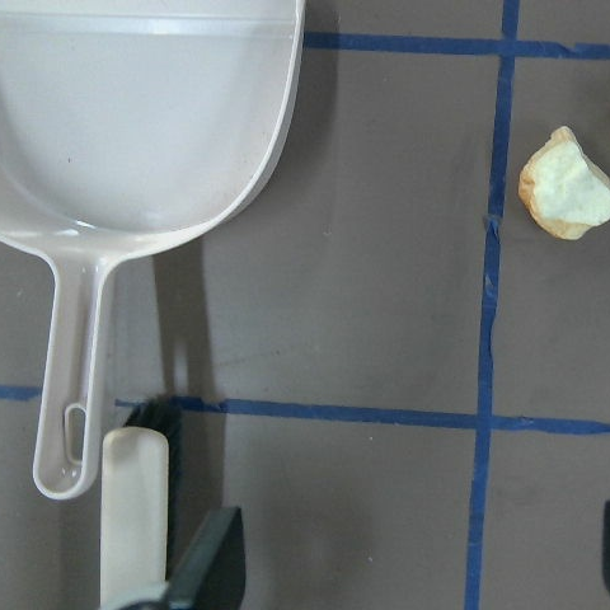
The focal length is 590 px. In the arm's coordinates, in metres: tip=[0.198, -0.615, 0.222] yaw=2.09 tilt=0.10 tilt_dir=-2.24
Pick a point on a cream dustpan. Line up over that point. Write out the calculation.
Cream dustpan: pixel (127, 121)
Where the gripper would land: (407, 385)
Error right in the picture ≈ -0.177 m
Error up in the picture ≈ 0.175 m
Picture right, in the arm's axes = (cos(yaw), sin(yaw)) = (cos(2.09), sin(2.09)) = (-0.496, 0.868)
Picture up, in the arm's axes = (-sin(yaw), cos(yaw)) = (-0.868, -0.496)
Move = error right × picture right + error up × picture up = -0.177 × (-0.496, 0.868) + 0.175 × (-0.868, -0.496) = (-0.064, -0.240) m
Target = tip + move = (0.198, -0.615) + (-0.064, -0.240) = (0.134, -0.855) m
Distance to move = √((-0.064)² + (-0.240)²) = 0.248 m
Lined up already (within 0.02 m)? 0.248 ≥ 0.02, so no
